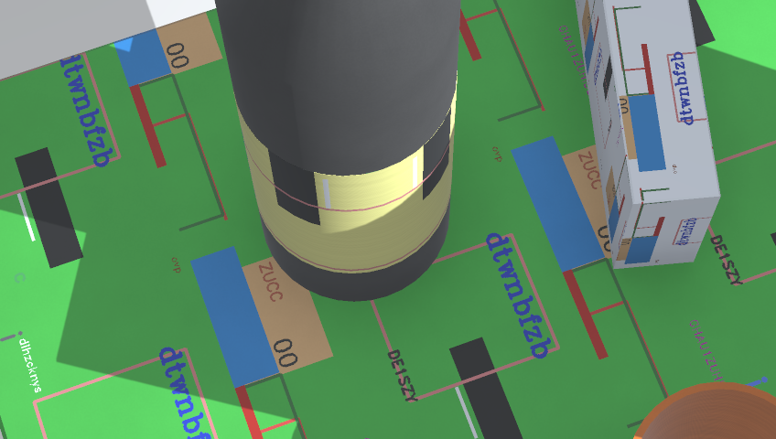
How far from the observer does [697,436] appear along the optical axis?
0.799m

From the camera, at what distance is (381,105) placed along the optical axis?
0.681 m

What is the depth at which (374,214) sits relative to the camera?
2.558 feet

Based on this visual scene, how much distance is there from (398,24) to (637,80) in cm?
20.2

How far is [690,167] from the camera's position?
2.661 ft

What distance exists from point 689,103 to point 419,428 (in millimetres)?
187

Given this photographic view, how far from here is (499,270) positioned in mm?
886

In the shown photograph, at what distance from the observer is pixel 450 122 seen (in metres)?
0.762

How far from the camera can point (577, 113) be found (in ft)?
2.996

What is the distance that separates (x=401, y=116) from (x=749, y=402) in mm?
186

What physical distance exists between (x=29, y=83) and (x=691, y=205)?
12.77 inches

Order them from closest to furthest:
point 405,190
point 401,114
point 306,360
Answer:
1. point 401,114
2. point 405,190
3. point 306,360

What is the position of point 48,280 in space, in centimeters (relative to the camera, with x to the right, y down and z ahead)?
(-15.7, 2.8, 88.7)

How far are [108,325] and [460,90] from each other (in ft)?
0.657

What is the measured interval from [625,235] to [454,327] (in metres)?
0.092

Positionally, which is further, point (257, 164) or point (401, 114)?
point (257, 164)

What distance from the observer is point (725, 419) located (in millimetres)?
779

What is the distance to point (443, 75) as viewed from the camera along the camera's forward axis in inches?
27.61

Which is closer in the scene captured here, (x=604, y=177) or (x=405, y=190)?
(x=405, y=190)

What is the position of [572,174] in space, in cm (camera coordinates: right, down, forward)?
(8.7, -2.1, 90.2)

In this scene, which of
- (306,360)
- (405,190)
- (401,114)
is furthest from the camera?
(306,360)

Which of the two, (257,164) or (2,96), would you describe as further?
(2,96)

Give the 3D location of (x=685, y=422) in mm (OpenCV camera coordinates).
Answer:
(121, 82, 780)
